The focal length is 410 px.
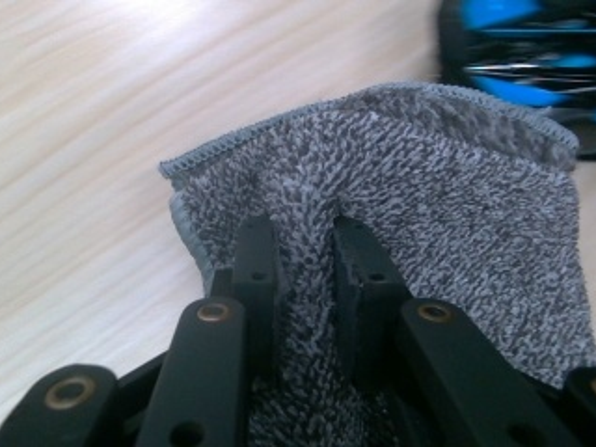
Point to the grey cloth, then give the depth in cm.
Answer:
[390,187], 11.1 cm

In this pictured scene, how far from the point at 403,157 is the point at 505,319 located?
0.168ft

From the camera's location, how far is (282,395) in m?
0.083

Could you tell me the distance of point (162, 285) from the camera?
0.479 ft

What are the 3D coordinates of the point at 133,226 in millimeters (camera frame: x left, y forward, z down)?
(64, 152, 1)

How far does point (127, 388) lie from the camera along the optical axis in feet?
0.209

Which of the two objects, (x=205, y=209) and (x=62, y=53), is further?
(x=62, y=53)

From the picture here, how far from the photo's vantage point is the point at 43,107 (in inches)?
6.45

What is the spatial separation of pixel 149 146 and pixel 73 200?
37 mm

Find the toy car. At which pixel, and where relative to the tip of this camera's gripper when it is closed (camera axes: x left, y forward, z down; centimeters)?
(557, 71), offset (-9.3, 3.8, -6.2)

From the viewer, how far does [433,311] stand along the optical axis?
75mm

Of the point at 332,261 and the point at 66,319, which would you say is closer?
the point at 332,261

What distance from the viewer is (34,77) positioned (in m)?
0.168

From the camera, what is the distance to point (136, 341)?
14.0 centimetres

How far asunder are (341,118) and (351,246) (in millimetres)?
39

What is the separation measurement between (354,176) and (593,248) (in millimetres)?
114

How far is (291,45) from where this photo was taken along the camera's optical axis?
18.1 centimetres

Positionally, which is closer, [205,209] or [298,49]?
[205,209]

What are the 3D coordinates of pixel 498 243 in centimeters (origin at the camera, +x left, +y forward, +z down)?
(-5.7, 12.0, 0.6)
